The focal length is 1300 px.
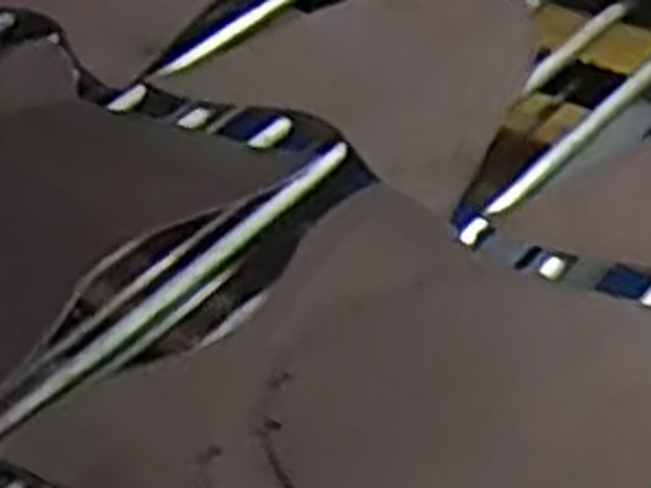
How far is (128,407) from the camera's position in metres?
0.662

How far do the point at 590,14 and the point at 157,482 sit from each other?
1.593 ft

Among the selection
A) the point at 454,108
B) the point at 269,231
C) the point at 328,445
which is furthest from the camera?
the point at 454,108

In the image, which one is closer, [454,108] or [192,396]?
[192,396]

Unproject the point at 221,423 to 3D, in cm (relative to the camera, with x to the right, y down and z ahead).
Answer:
(-5.0, 8.7, 64.0)

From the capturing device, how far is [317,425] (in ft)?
2.072

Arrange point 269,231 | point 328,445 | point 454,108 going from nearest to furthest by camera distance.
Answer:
point 328,445, point 269,231, point 454,108

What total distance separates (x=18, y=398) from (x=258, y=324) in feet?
0.413

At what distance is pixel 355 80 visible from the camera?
86.8cm

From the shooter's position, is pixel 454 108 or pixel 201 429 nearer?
pixel 201 429

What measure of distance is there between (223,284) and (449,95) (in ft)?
0.711

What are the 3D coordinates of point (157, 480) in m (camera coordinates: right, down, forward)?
(-0.078, 0.110, 0.620)

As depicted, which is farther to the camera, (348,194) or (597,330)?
(348,194)

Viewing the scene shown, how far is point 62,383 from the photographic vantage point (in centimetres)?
68.5

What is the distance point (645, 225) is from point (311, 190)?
0.198 metres

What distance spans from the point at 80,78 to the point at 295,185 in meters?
0.209

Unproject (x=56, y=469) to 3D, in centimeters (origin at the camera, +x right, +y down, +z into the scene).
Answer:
(-12.9, 10.9, 64.7)

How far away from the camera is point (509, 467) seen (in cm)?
59.1

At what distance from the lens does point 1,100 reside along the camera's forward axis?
0.900 metres

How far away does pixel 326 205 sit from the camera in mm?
766

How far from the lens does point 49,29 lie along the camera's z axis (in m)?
0.953

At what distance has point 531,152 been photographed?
0.798m

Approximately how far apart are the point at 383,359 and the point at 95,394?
0.487 feet
